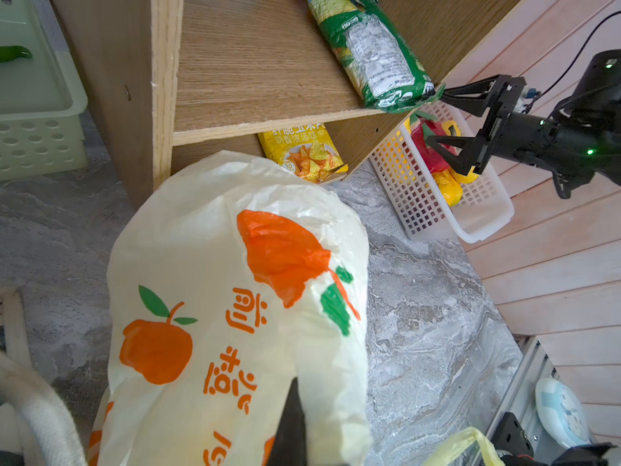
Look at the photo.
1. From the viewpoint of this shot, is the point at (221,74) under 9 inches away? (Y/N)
Y
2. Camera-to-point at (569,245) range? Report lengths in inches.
20.2
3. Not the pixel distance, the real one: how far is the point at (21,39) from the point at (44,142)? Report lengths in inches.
6.8
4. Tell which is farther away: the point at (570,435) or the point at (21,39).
point at (570,435)
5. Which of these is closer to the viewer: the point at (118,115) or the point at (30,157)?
point at (118,115)
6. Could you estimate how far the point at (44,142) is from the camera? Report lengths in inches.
8.8
